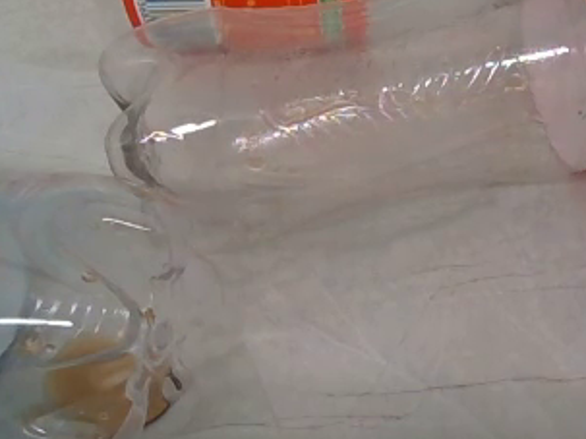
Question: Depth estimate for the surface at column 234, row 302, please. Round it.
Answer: Roughly 21 cm.

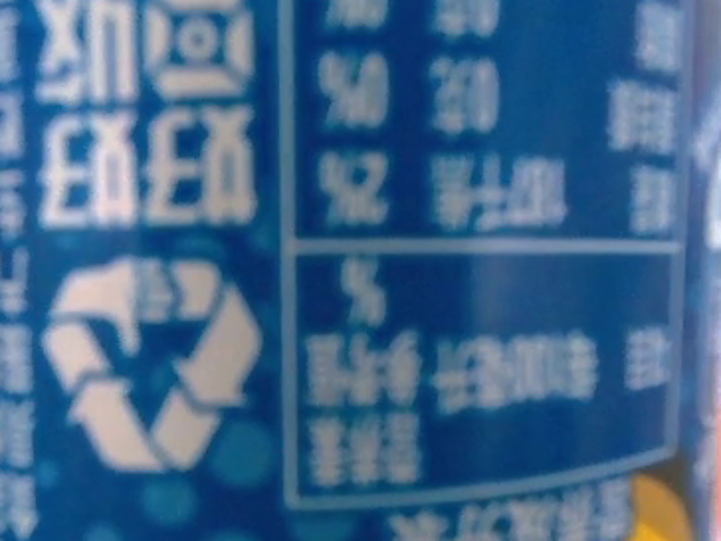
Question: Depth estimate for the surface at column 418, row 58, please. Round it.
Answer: Roughly 5 cm.

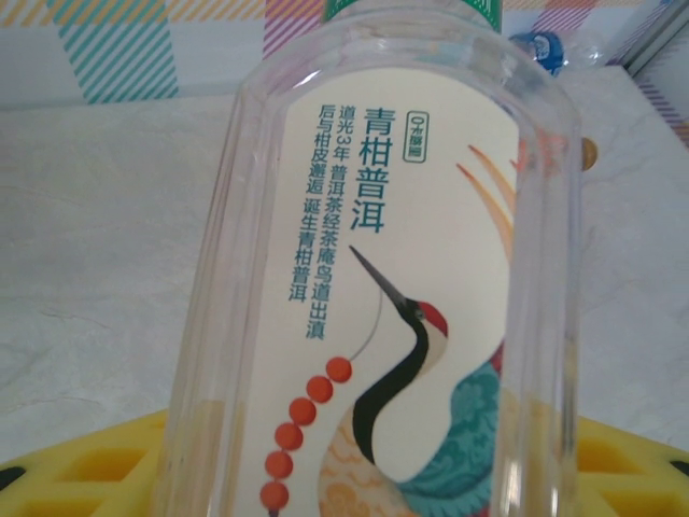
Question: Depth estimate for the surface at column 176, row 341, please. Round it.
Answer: Roughly 32 cm.

